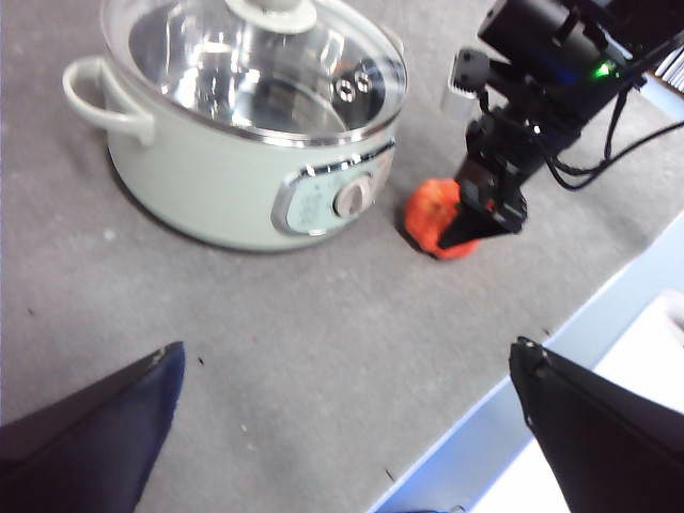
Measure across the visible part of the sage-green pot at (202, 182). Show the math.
True size ≈ 21.7 cm
Edge pixels: (93, 126), (397, 126)
Size in the image = 397 - 93 = 304 px
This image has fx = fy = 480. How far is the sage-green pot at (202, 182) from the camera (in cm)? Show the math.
Depth = focal length * true size / size in the image = 480 * 21.7 / 304 = 34.3 cm
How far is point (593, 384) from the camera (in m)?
0.10
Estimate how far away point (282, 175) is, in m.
0.35
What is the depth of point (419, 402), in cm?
39.2
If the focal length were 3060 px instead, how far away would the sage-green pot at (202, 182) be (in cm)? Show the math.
Depth = focal length * true size / size in the image = 3060 * 21.7 / 304 = 218.4 cm
